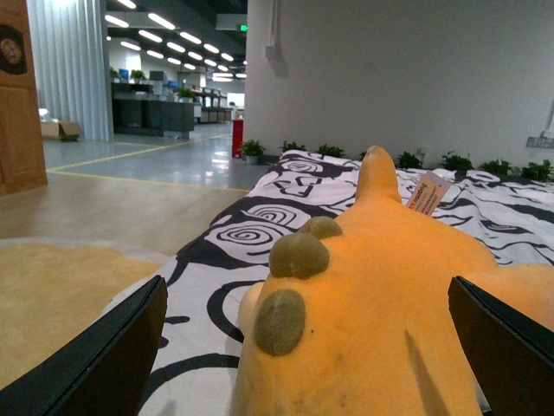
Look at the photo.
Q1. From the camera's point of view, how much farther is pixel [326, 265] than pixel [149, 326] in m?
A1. Around 0.045 m, I think.

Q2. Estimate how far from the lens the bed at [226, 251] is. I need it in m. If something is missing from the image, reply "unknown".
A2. Maybe 0.421 m.

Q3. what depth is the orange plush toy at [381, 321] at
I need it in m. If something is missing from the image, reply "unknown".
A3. Looks like 0.132 m.

